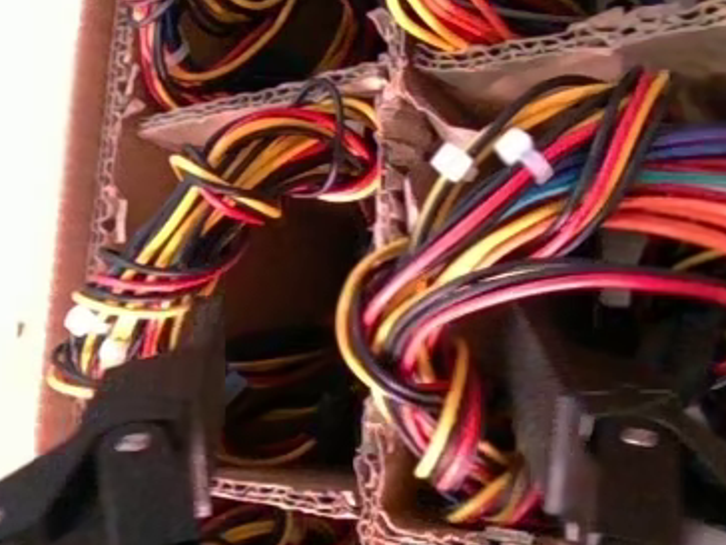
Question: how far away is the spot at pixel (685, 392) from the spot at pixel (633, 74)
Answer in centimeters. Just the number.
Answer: 5.2

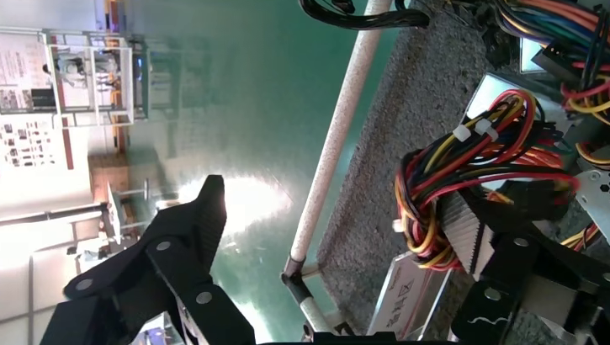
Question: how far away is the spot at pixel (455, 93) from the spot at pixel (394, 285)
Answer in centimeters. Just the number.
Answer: 24.9

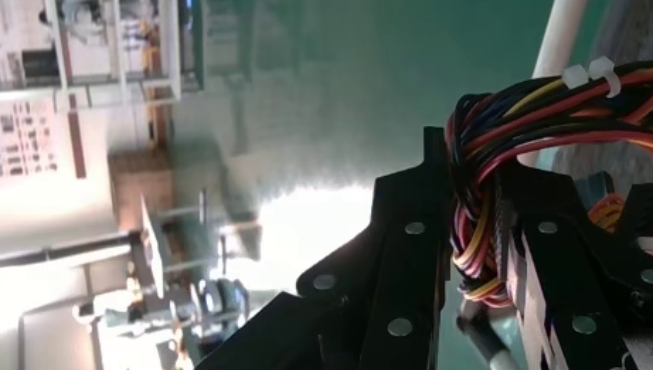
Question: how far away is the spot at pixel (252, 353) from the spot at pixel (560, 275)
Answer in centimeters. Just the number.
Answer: 5.4

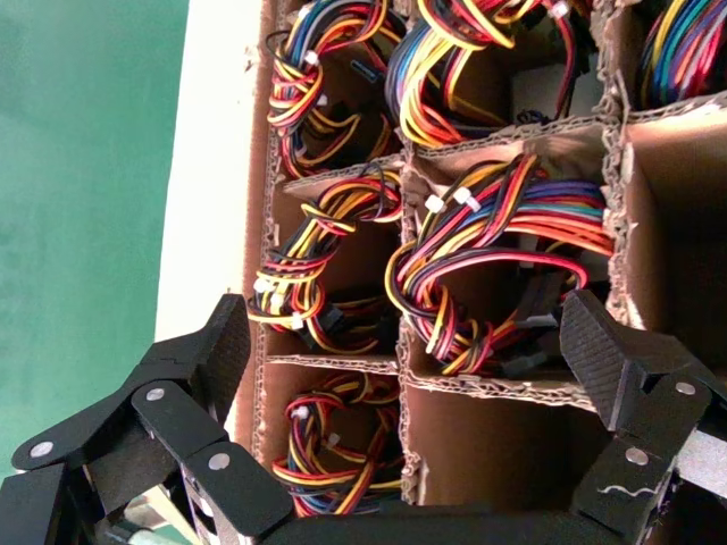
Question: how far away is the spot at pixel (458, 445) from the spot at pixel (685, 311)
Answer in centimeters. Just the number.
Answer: 20.6

